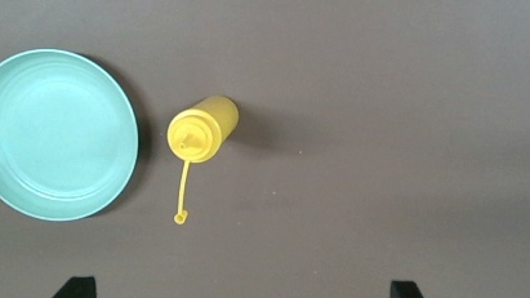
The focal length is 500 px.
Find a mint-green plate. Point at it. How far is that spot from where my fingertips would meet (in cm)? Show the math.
Where the fingertips would meet: at (247, 290), depth ≈ 16.4 cm
Mint-green plate: at (52, 123), depth ≈ 57.9 cm
Ahead = object depth - fingertip depth = 57.9 - 16.4 = 41.5 cm
Right of the fingertips ≈ -25.5 cm
Down from the fingertips ≈ -4.3 cm
Total distance = sqrt(ahead^2 + right^2 + down^2) = sqrt(41.5^2 + (-25.5)^2 + (-4.3)^2) = 48.9 cm
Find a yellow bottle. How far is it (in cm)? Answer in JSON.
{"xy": [197, 129], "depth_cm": 42.6}
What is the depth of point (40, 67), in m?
0.564
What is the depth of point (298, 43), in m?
0.557
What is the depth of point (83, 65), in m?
0.554
